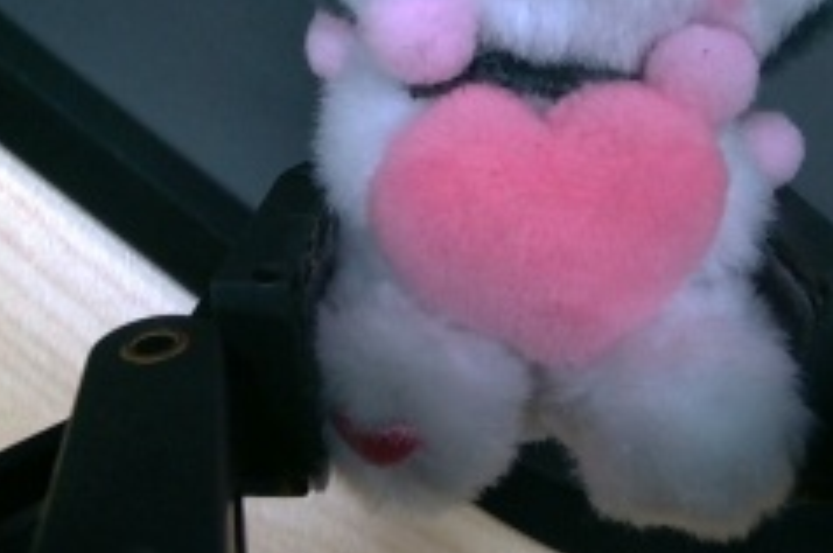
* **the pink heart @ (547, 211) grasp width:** 2.6 centimeters
